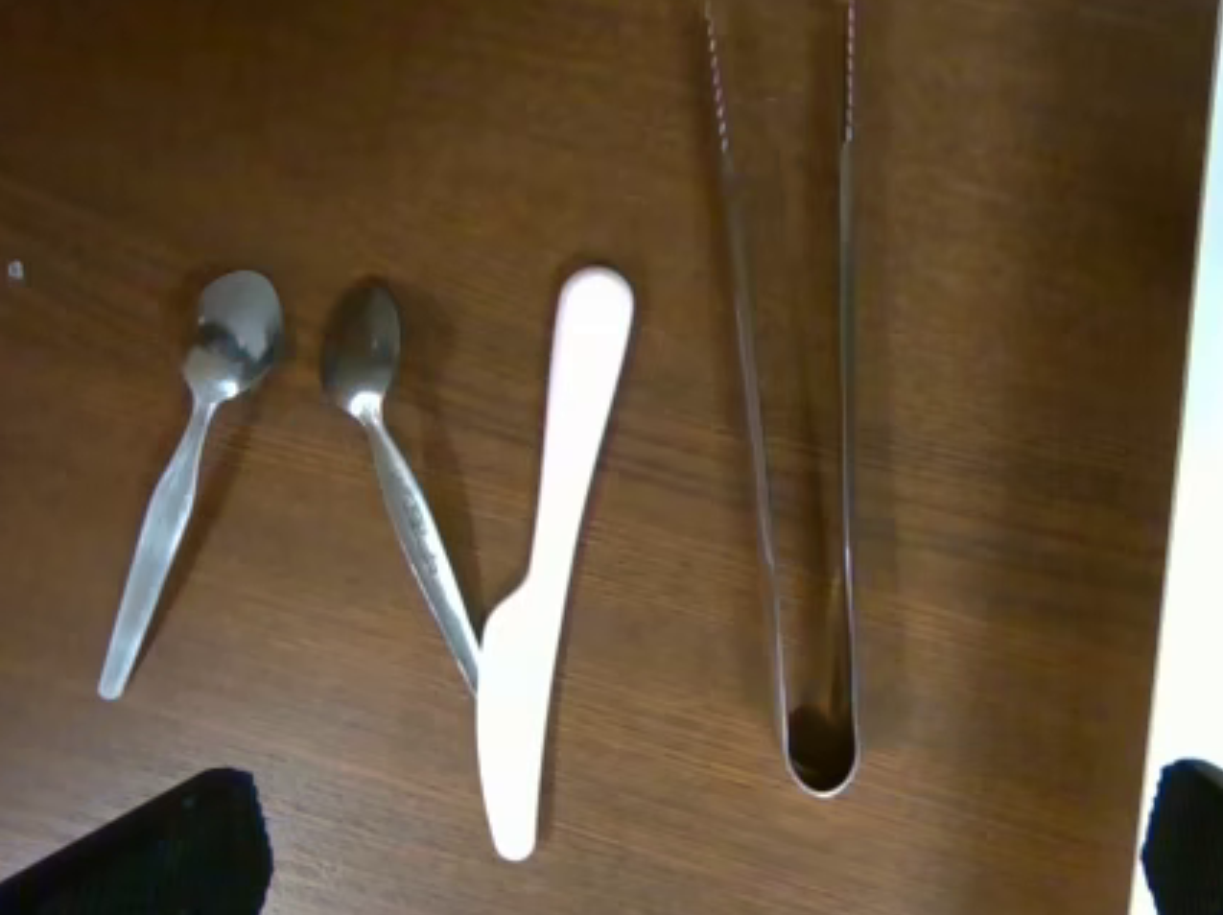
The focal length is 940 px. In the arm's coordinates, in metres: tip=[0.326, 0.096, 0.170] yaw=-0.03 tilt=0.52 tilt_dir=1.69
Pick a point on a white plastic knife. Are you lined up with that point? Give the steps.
White plastic knife: pixel (522, 631)
Spot straight below the gripper: (762, 637)
Error right in the image: about -0.071 m
Error up in the image: about 0.001 m
Image right, in the arm's axes = (cos(yaw), sin(yaw)) = (cos(-0.03), sin(-0.03)) = (1.000, -0.030)
Image up, in the arm's axes = (-sin(yaw), cos(yaw)) = (0.030, 1.000)
Move = error right * image right + error up * image up = -0.071 * (1.000, -0.030) + 0.001 * (0.030, 1.000) = (-0.071, 0.003) m
Goal = tip + move = (0.326, 0.096) + (-0.071, 0.003) = (0.255, 0.099) m
Distance to move = sqrt((-0.071)^2 + 0.003^2) = 0.071 m
Lined up (within 0.02 m)? 0.071 >= 0.02, so no
